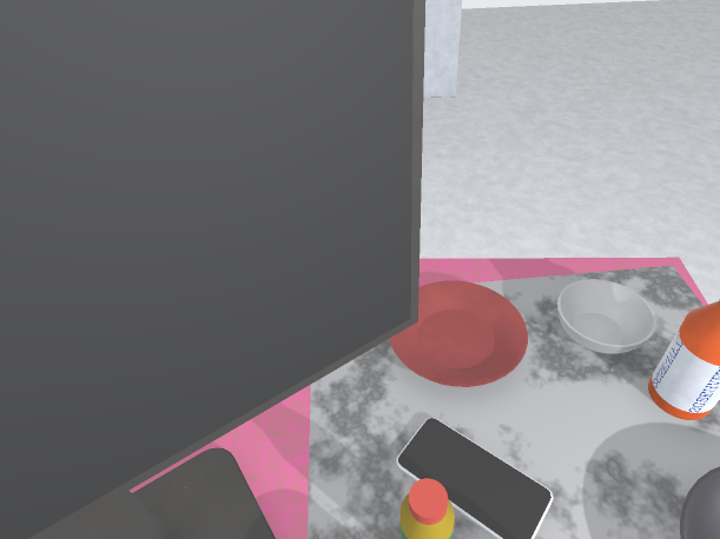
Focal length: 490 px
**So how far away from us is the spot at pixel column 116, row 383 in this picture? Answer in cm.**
29.3

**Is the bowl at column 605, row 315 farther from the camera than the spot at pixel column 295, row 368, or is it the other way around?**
bowl at column 605, row 315

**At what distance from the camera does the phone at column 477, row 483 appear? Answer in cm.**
47.7

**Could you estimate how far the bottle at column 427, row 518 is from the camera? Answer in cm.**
36.6

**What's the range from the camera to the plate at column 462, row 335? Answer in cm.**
61.6

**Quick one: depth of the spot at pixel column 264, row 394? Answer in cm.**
37.9

